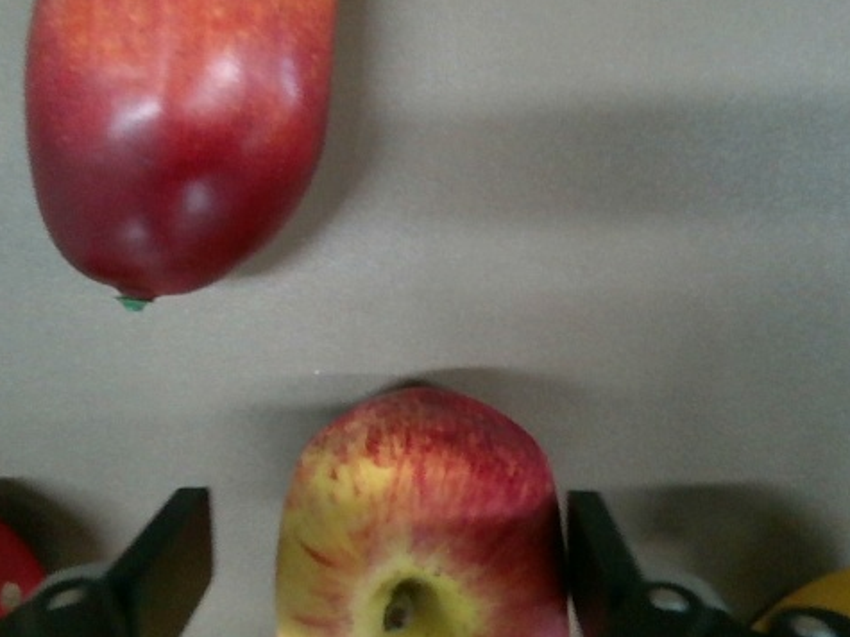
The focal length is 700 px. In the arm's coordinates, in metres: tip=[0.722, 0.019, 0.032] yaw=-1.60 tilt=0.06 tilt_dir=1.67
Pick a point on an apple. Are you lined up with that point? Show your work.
Apple: at (419, 566)
Spot straight below the gripper: (388, 536)
Error right in the image ≈ 0.010 m
Error up in the image ≈ 0.008 m (as if seen from straight overhead; perspective puts the point's pixel below the landing spot)
Image right, in the arm's axes = (cos(yaw), sin(yaw)) = (cos(-1.60), sin(-1.60)) = (-0.029, -1.000)
Image up, in the arm's axes = (-sin(yaw), cos(yaw)) = (1.000, -0.029)
Move = error right × image right + error up × image up = 0.010 × (-0.029, -1.000) + 0.008 × (1.000, -0.029) = (0.008, -0.010) m
Target = tip + move = (0.722, 0.019) + (0.008, -0.010) = (0.730, 0.009) m
Distance to move = √(0.008² + (-0.010)²) = 0.013 m
Lined up (within 0.02 m)? 0.013 < 0.02, so yes
